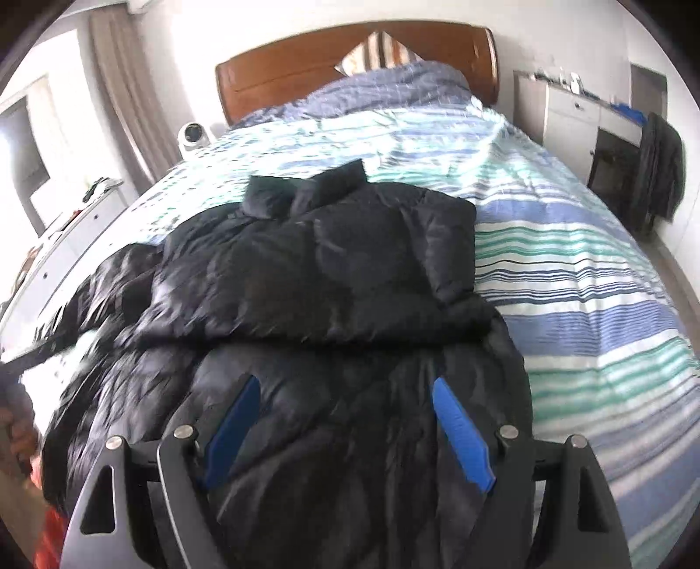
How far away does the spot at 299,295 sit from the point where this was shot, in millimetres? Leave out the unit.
199
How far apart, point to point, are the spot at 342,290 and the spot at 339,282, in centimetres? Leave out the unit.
1.0
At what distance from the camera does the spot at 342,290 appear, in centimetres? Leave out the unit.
20.4
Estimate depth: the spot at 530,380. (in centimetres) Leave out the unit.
15.6
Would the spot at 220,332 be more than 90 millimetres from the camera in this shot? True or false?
true
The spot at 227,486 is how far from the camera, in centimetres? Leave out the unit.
11.0
